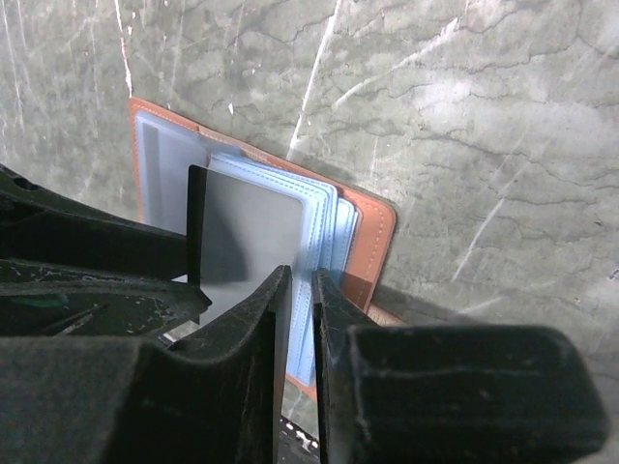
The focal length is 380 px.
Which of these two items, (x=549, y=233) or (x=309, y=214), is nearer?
(x=549, y=233)

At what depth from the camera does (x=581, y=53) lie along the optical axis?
87 millimetres

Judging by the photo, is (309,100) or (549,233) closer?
(549,233)

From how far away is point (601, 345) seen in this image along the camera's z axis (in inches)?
4.06

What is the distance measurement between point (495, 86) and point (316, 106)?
0.060 m

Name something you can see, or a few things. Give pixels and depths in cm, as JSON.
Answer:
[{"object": "card", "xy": [251, 237], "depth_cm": 15.8}]

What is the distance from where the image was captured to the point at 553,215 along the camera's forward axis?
101 mm

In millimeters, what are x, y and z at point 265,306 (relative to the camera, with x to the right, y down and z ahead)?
(-14, 20, 100)

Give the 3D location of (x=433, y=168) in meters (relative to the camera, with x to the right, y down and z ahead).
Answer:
(0.036, -0.019, 0.117)

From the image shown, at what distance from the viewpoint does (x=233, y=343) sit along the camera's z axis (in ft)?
0.249

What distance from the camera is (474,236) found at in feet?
0.379

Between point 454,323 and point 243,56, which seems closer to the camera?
point 454,323

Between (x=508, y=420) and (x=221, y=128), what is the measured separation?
0.542 ft

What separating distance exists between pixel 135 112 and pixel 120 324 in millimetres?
119

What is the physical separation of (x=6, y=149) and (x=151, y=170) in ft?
0.965

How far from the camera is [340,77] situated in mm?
127

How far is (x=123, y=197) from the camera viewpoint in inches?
9.99

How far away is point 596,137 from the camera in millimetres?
90
